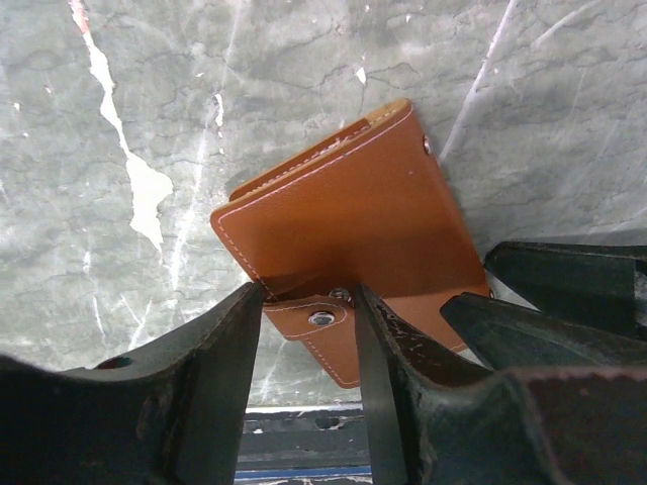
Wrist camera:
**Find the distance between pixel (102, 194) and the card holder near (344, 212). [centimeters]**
Approx. 9.2cm.

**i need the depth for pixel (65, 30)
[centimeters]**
Approx. 12.0cm.

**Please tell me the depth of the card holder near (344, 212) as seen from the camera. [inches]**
Approx. 5.2in.

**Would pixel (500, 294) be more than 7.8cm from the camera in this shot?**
Yes.

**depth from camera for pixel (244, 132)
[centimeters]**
Approx. 13.7cm.

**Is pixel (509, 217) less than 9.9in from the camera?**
Yes.

